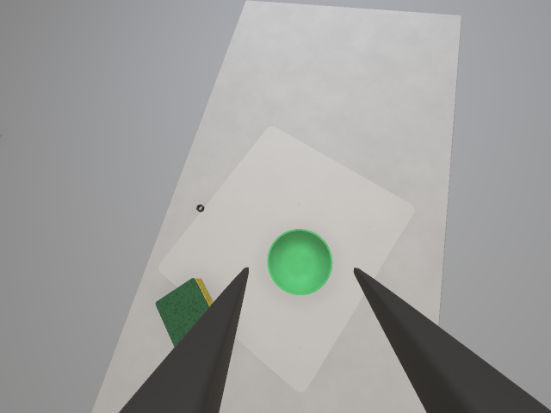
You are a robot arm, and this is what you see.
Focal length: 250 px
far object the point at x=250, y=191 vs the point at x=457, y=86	The point at x=457, y=86.
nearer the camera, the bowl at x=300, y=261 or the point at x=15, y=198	The bowl at x=300, y=261.
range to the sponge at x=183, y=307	15 inches.
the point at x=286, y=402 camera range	15 inches.
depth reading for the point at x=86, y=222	48 inches.
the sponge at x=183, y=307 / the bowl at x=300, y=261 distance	8 inches.
